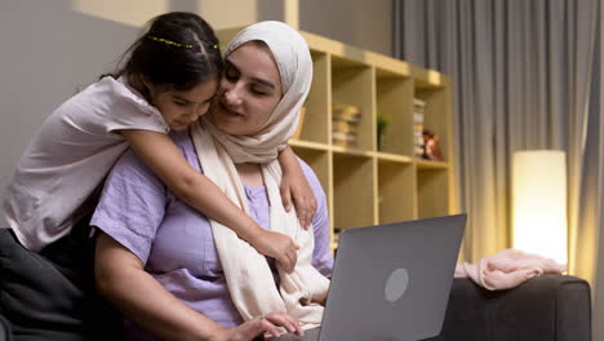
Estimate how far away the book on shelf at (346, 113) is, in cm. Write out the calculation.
Edge pixels: (332, 110), (361, 115)
Real span ≈ 12.8 cm
Span in pixels = √((361 - 332)² + (115 - 110)²) = 29 px
Focal length ≈ 810 px
Depth = focal length · real span / span in pixels = 810 · 12.8 / 29 = 357.5 cm
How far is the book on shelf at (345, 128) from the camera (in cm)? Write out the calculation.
Edge pixels: (332, 125), (357, 129)
Real span ≈ 11.2 cm
Span in pixels = √((357 - 332)² + (129 - 125)²) = 25 px
Depth = focal length · real span / span in pixels = 810 · 11.2 / 25 = 362.9 cm
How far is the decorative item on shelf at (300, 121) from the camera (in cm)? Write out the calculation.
Edge pixels: (305, 107), (295, 140)
Real span ≈ 13.4 cm
Span in pixels = √((305 - 295)² + (140 - 107)²) = 34 px
Depth = focal length · real span / span in pixels = 810 · 13.4 / 34 = 319.2 cm
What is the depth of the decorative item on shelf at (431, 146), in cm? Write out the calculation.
Edge pixels: (432, 131), (433, 160)
Real span ≈ 14.6 cm
Span in pixels = √((433 - 432)² + (160 - 131)²) = 29 px
Depth = focal length · real span / span in pixels = 810 · 14.6 / 29 = 407.8 cm
